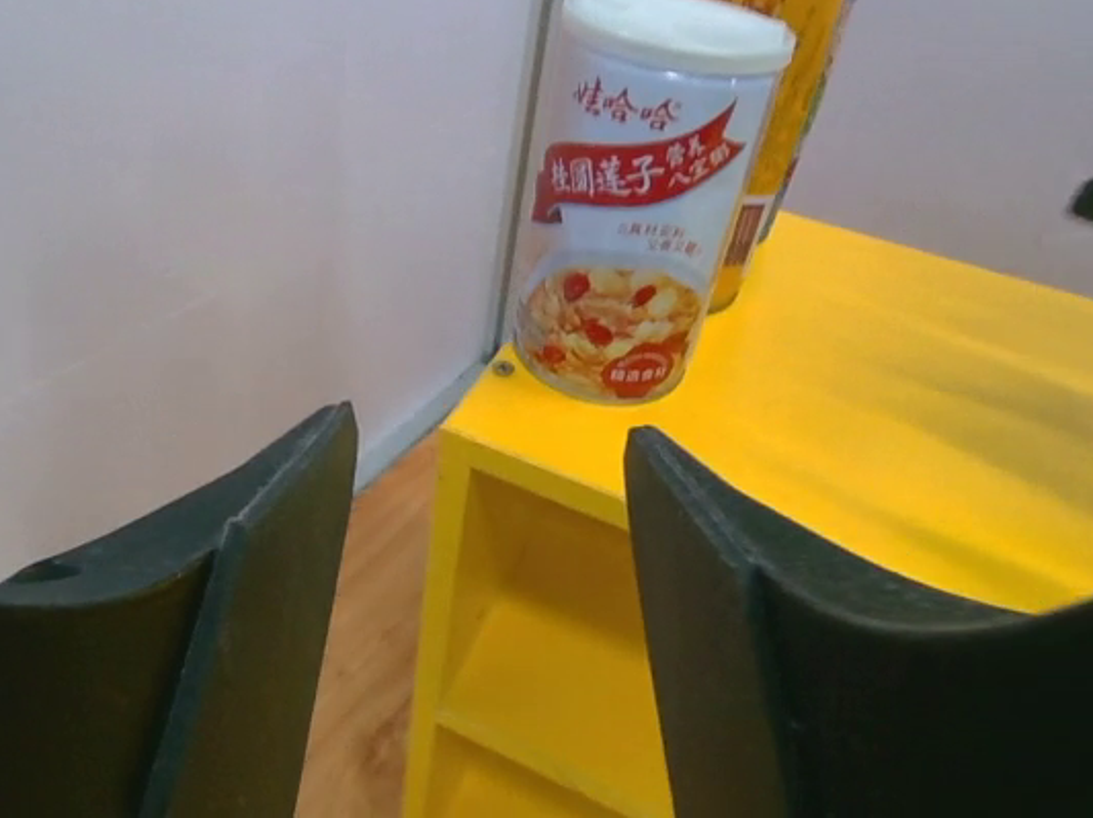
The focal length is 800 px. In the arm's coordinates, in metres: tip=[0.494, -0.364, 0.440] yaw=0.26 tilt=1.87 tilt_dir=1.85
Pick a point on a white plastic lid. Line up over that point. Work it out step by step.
White plastic lid: at (640, 19)
Spot straight below the gripper: (464, 665)
Offset right in the image ~ 0.034 m
Offset up in the image ~ 0.110 m
Image right, in the arm's axes = (cos(yaw), sin(yaw)) = (cos(0.26), sin(0.26)) = (0.966, 0.257)
Image up, in the arm's axes = (-sin(yaw), cos(yaw)) = (-0.257, 0.966)
Move = offset right * image right + offset up * image up = 0.034 * (0.966, 0.257) + 0.110 * (-0.257, 0.966) = (0.005, 0.115) m
Goal = tip + move = (0.494, -0.364) + (0.005, 0.115) = (0.499, -0.249) m
Distance to move = sqrt(0.005**2 + 0.115**2) = 0.115 m
Lined up before the move (within 0.02 m)? 0.115 >= 0.02, so no
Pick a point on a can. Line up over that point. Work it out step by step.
Can: at (659, 91)
Spot straight below the gripper: (464, 665)
Offset right in the image ~ 0.040 m
Offset up in the image ~ 0.095 m
Image right, in the arm's axes = (cos(yaw), sin(yaw)) = (cos(0.26), sin(0.26)) = (0.966, 0.257)
Image up, in the arm's axes = (-sin(yaw), cos(yaw)) = (-0.257, 0.966)
Move = offset right * image right + offset up * image up = 0.040 * (0.966, 0.257) + 0.095 * (-0.257, 0.966) = (0.014, 0.102) m
Goal = tip + move = (0.494, -0.364) + (0.014, 0.102) = (0.508, -0.262) m
Distance to move = sqrt(0.014**2 + 0.102**2) = 0.103 m
Lined up before the move (within 0.02 m)? 0.103 >= 0.02, so no
